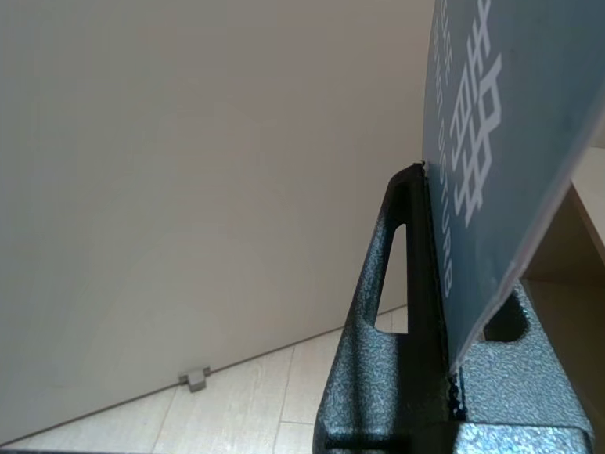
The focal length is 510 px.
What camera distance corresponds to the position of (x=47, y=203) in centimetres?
65.9

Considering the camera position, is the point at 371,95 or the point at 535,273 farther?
the point at 535,273

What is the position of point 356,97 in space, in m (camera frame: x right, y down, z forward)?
(0.079, -0.185, 0.715)

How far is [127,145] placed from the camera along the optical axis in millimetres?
649

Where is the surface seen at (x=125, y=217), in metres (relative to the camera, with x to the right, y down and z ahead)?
(-0.228, -0.014, 0.707)

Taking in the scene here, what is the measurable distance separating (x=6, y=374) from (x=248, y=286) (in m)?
0.354

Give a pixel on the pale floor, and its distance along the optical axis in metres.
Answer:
(252,412), 0.894 metres

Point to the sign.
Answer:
(534, 84)

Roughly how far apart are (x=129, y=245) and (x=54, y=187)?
126mm

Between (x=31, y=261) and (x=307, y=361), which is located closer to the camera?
(x=31, y=261)

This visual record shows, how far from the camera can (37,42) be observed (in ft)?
1.817

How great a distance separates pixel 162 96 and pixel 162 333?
1.308 feet

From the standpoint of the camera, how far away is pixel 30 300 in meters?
0.733

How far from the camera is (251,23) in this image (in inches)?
23.96

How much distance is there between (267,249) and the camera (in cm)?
82.6

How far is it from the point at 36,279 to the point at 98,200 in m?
0.139

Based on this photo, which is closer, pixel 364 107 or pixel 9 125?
pixel 9 125

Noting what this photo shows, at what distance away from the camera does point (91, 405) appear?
89.1 cm

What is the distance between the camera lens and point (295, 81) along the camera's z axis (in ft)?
2.201
